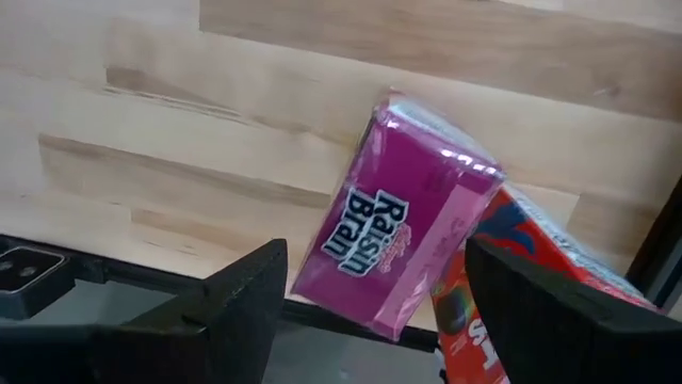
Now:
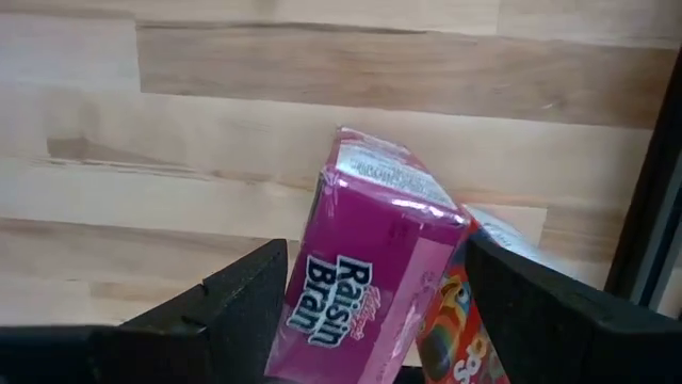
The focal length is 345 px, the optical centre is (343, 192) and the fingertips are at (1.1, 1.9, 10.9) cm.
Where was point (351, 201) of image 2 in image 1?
[398, 141]
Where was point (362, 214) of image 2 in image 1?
[407, 155]
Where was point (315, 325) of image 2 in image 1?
[347, 253]
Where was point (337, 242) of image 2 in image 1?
[379, 178]
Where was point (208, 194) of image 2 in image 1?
[249, 138]
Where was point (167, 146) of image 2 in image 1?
[217, 87]
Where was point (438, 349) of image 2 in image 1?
[455, 307]
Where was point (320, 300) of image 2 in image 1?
[355, 230]
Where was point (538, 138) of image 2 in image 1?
[583, 123]
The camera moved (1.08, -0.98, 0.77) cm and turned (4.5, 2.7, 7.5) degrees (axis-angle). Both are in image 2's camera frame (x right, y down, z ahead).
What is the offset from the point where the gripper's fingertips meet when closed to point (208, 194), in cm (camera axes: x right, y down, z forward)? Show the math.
Same point in image 1: (249, 138)
Lens distortion: small
Without the rotation = (249, 138) rotated by (-4.5, -2.7, -7.5) degrees = (228, 179)
Shift in x = 228 - 208 = 20 px
Pixels from centre = 228 - 343 = -115 px
Depth = (focal length * move right - pixels from centre * move ahead) / shift = (345 * 1.08 - (-115) * 0.77) / 20 = (372.6 - (-88.55)) / 20 = 461.15 / 20 = 23.1 cm
Right of the camera = (x - centre x) * depth / focal length = (208 - 343) * 23.1 / 345 = -9.0 cm
Down from the camera = (y - centre y) * depth / focal length = (194 - 192) * 23.1 / 345 = 0.1 cm
Offset = (right, down, depth) - fingertips = (-9.0, 0.1, 23.1) - (1.1, 1.9, 10.9) = (-10.1, -1.8, 12.2) cm
Would closing now pinch that exact spot? no
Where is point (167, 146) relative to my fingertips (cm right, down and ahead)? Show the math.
Same point in image 1: (217, 87)
Lens distortion: small
Without the rotation = (217, 87) rotated by (-4.5, -2.7, -7.5) degrees = (190, 132)
Shift in x = 190 - 167 = 23 px
Pixels from centre = 190 - 343 = -153 px
Depth = (focal length * move right - pixels from centre * move ahead) / shift = (345 * 1.08 - (-153) * 0.77) / 23 = (372.6 - (-117.81)) / 23 = 490.41 / 23 = 21.3 cm
Right of the camera = (x - centre x) * depth / focal length = (167 - 343) * 21.3 / 345 = -10.9 cm
Down from the camera = (y - centre y) * depth / focal length = (146 - 192) * 21.3 / 345 = -2.8 cm
Offset = (right, down, depth) - fingertips = (-10.9, -2.8, 21.3) - (1.1, 1.9, 10.9) = (-12.0, -4.7, 10.4) cm
Would closing now pinch that exact spot? no
